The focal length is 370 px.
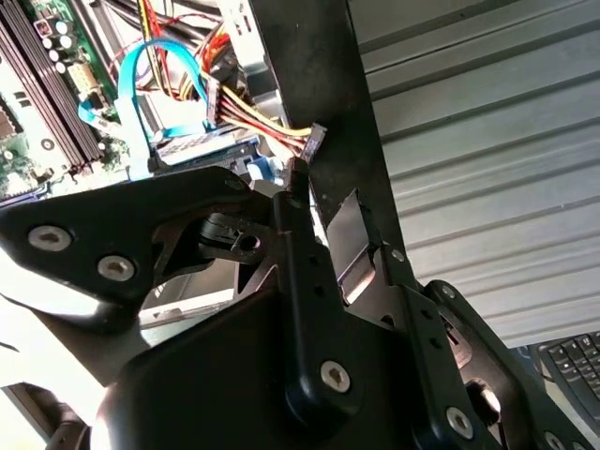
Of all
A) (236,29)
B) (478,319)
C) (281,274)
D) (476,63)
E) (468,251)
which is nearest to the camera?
(281,274)

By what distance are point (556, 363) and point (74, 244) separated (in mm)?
682

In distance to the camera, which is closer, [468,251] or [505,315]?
[468,251]

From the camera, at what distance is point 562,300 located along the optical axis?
16.38 inches

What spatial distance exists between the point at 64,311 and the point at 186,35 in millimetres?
232

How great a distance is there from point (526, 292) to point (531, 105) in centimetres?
20.9

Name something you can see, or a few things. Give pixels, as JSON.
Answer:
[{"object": "blue data cable", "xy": [132, 96]}]

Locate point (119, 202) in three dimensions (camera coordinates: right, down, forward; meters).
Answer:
(-0.040, -0.005, 0.082)

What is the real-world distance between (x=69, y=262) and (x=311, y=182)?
0.120 metres

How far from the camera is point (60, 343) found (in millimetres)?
63

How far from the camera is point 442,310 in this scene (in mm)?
114

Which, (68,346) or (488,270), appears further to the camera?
(488,270)

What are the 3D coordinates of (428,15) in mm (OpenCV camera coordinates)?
(104, -166, 293)

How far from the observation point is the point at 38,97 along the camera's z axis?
0.307 metres

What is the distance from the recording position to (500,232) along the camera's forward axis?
0.379 metres

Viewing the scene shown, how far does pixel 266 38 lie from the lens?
145 millimetres

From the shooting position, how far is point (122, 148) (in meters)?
0.333

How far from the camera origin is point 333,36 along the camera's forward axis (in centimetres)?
14.4
